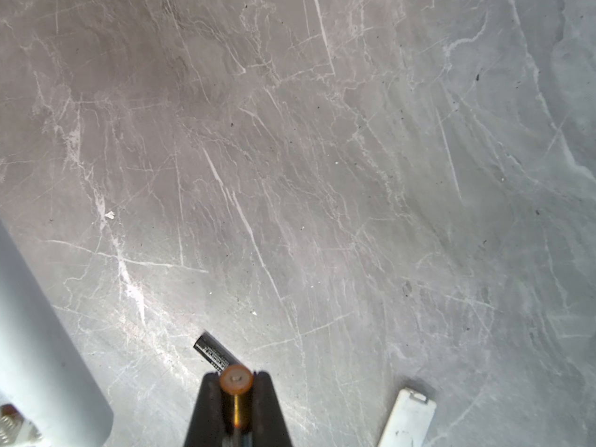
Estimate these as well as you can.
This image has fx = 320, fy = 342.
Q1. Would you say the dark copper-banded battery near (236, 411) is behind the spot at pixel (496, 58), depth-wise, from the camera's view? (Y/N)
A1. N

